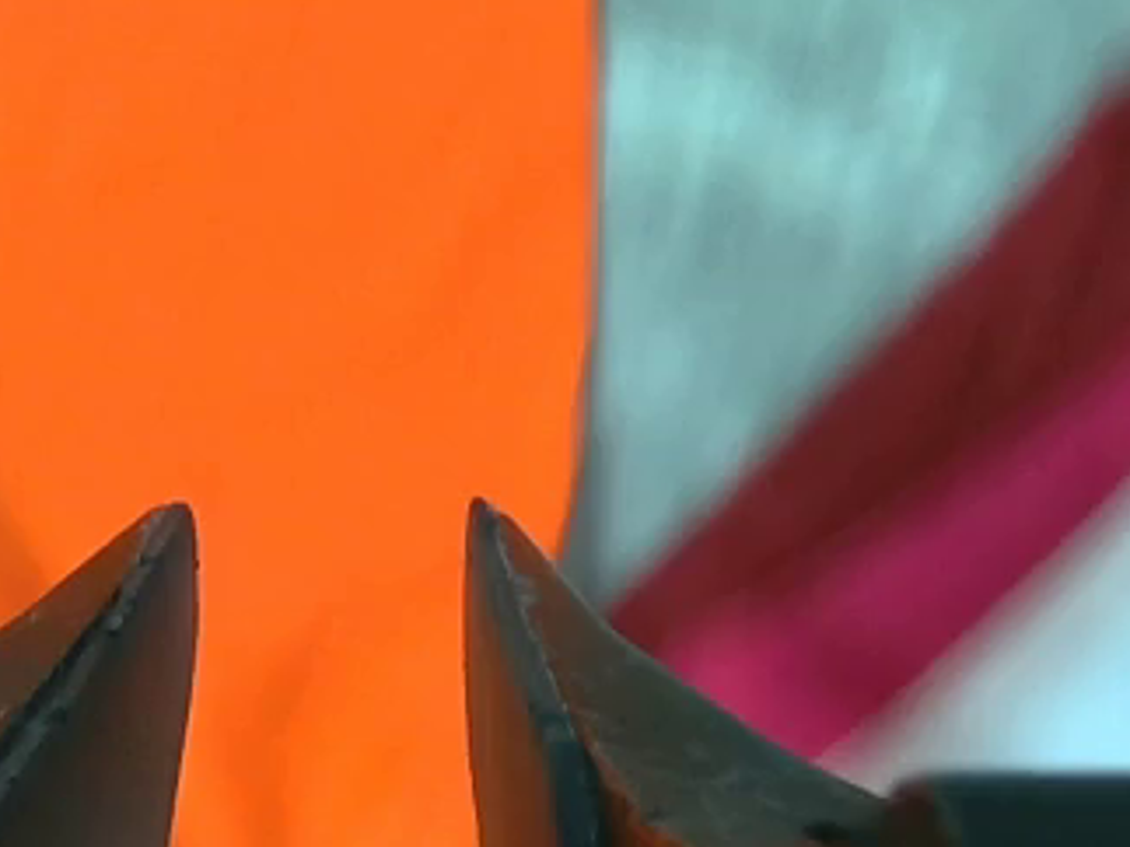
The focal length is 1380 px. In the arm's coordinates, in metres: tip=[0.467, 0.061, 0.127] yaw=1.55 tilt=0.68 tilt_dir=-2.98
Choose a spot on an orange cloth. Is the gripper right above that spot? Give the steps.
Orange cloth: at (110, 152)
Going straight down, the gripper lands at: (440, 351)
Offset right in the image ≈ -0.062 m
Offset up in the image ≈ 0.037 m
Image right, in the arm's axes = (cos(yaw), sin(yaw)) = (cos(1.55), sin(1.55)) = (0.021, 1.000)
Image up, in the arm's axes = (-sin(yaw), cos(yaw)) = (-1.000, 0.021)
Move = offset right · image right + offset up · image up = -0.062 · (0.021, 1.000) + 0.037 · (-1.000, 0.021) = (-0.038, -0.061) m
Target = tip + move = (0.467, 0.061) + (-0.038, -0.061) = (0.429, 0.000) m
Length of the move = √((-0.038)² + (-0.061)²) = 0.072 m
Lined up (within 0.02 m)? 0.072 ≥ 0.02, so no
